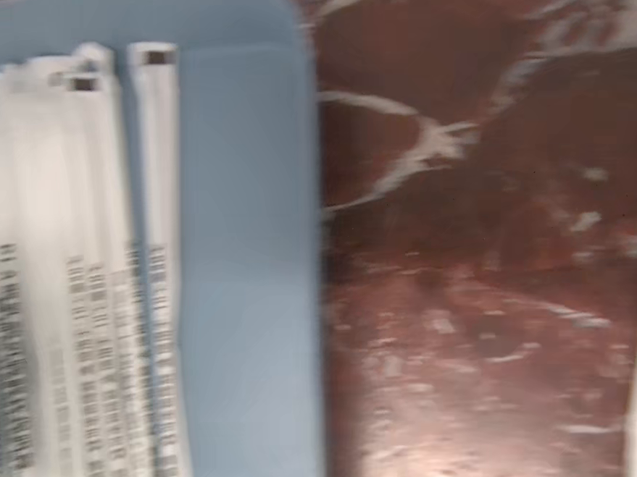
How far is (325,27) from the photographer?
0.182 m

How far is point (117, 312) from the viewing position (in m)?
0.200

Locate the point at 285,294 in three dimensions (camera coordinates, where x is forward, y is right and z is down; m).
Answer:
(0.188, -0.012, 0.020)

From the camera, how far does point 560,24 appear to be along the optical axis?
16.3 cm

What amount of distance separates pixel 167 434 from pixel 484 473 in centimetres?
12.5

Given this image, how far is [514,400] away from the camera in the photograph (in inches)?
6.72

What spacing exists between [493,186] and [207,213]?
108mm

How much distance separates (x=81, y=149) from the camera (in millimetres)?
200

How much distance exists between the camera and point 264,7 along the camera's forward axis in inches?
6.50

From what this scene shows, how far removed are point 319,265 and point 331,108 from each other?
55 millimetres

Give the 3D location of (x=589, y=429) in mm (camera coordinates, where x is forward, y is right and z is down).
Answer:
(165, 94, 62)

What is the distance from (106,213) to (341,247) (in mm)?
97

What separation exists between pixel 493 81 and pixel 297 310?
10.5 centimetres

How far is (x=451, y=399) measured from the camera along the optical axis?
0.176 metres

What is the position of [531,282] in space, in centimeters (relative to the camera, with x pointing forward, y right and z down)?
(16.8, 7.4, 1.4)

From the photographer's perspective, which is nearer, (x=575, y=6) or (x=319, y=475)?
(x=575, y=6)

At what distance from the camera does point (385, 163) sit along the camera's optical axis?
178 mm

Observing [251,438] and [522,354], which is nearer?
[522,354]

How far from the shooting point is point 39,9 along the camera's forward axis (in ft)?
0.556

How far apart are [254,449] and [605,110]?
17.2cm
